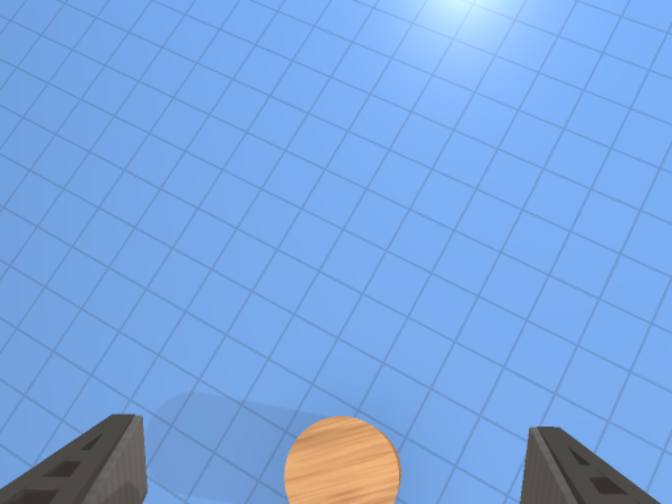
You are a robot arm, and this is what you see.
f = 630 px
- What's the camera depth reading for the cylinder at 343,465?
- 22.3 centimetres.
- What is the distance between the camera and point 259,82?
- 32.8 centimetres.
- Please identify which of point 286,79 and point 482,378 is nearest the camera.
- Point 482,378.
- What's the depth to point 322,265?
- 29.4 centimetres.
